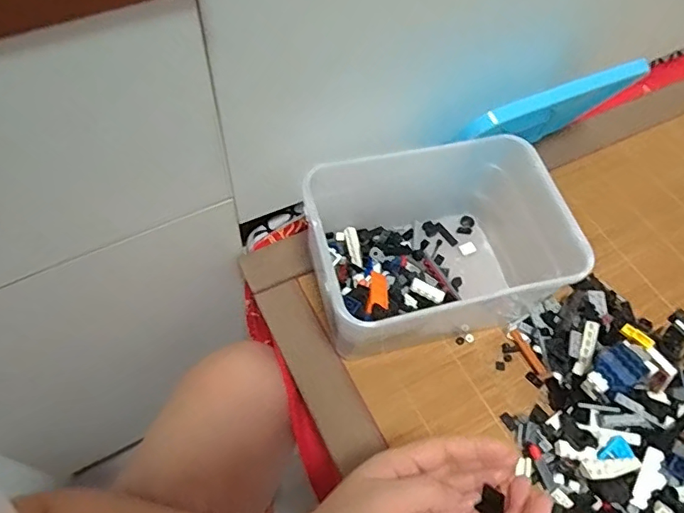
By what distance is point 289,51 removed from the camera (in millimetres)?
406

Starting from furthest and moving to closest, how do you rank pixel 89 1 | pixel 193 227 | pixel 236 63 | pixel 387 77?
pixel 387 77
pixel 193 227
pixel 236 63
pixel 89 1

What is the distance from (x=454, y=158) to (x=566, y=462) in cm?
27.9

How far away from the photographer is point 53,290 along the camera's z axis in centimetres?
42.8

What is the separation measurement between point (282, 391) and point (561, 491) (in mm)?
252

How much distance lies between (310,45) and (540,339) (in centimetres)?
34.2

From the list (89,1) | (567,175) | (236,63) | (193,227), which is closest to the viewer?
(89,1)

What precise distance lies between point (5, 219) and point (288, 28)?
0.835ft

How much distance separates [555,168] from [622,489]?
0.347m

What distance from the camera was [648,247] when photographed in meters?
0.570

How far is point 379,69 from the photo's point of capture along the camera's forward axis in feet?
1.629

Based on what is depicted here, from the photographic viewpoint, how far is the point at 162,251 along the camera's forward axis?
17.97 inches

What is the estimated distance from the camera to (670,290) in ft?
1.793

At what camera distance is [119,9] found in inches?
11.18

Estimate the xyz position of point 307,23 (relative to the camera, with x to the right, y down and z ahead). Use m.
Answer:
(-0.028, -0.188, 0.405)

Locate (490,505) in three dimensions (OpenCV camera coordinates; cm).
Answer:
(9.8, 16.5, 33.9)

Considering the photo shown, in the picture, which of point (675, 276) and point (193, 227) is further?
point (675, 276)

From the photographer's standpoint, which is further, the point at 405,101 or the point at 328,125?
the point at 405,101

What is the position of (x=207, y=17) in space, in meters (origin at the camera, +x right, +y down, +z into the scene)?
(-0.083, -0.148, 0.310)

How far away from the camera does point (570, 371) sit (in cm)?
46.9

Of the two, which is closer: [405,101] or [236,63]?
[236,63]

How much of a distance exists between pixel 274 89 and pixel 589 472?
0.404 meters

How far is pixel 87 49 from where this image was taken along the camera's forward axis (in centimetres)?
29.7
